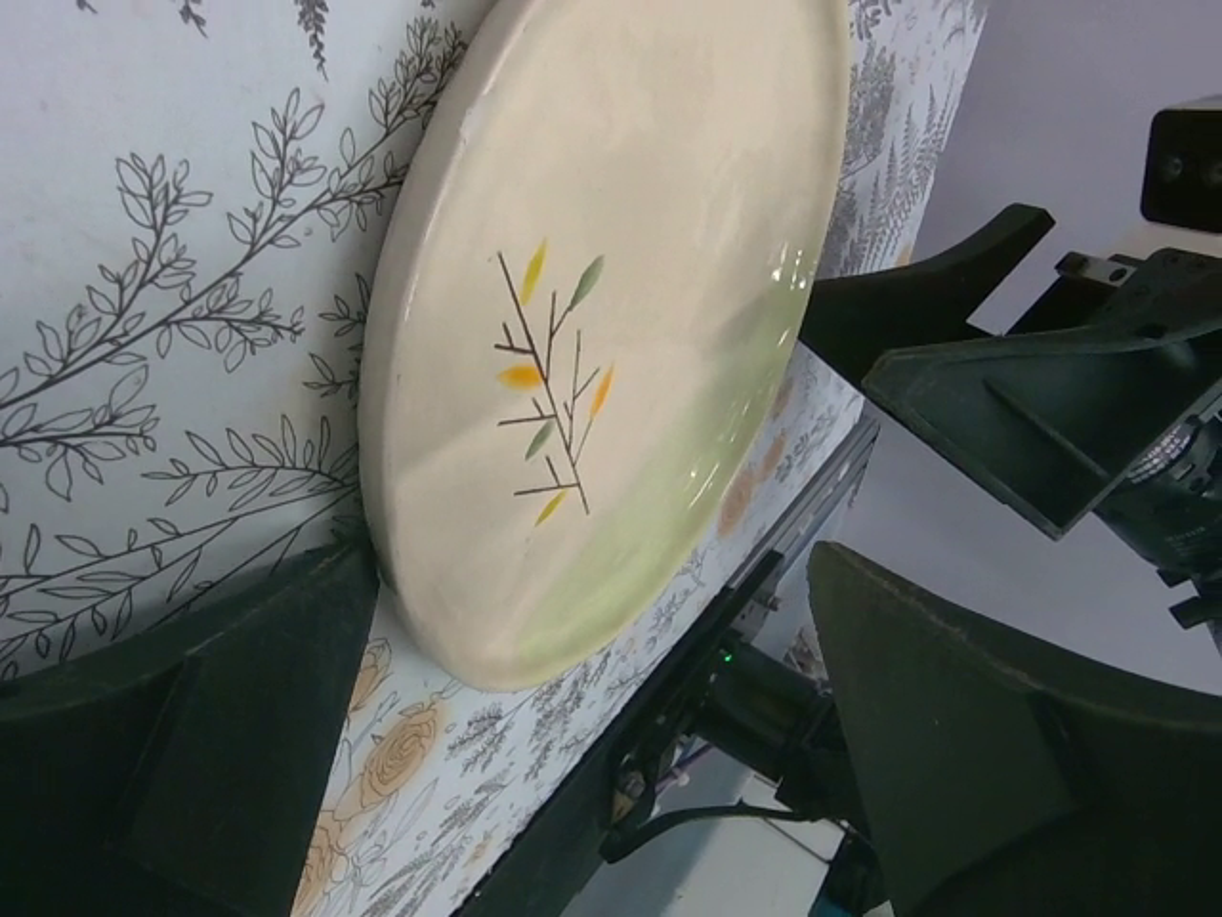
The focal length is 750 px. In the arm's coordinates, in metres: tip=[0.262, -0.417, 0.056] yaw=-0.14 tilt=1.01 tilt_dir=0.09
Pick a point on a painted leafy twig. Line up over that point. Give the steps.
Painted leafy twig: pixel (558, 419)
Spot straight below the gripper: (472, 500)
Offset right in the image: about 0.031 m
Offset up in the image: about 0.003 m
Image right, in the arm's axes = (cos(yaw), sin(yaw)) = (cos(-0.14), sin(-0.14)) = (0.990, -0.140)
Image up, in the arm's axes = (-sin(yaw), cos(yaw)) = (0.140, 0.990)
Move = offset right * image right + offset up * image up = 0.031 * (0.990, -0.140) + 0.003 * (0.140, 0.990) = (0.031, -0.001) m
Goal = tip + move = (0.262, -0.417) + (0.031, -0.001) = (0.293, -0.418) m
Length of the move = sqrt(0.031^2 + (-0.001)^2) = 0.031 m
Already lined up (within 0.02 m)? 0.031 >= 0.02, so no
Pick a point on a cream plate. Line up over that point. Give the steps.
Cream plate: pixel (604, 239)
Spot straight below the gripper: (472, 500)
Offset right in the image: about 0.049 m
Offset up in the image: about 0.042 m
Image right, in the arm's axes = (cos(yaw), sin(yaw)) = (cos(-0.14), sin(-0.14)) = (0.990, -0.140)
Image up, in the arm's axes = (-sin(yaw), cos(yaw)) = (0.140, 0.990)
Move = offset right * image right + offset up * image up = 0.049 * (0.990, -0.140) + 0.042 * (0.140, 0.990) = (0.054, 0.035) m
Goal = tip + move = (0.262, -0.417) + (0.054, 0.035) = (0.316, -0.382) m
Length of the move = sqrt(0.054^2 + 0.035^2) = 0.064 m
Already lined up (within 0.02 m)? 0.064 >= 0.02, so no
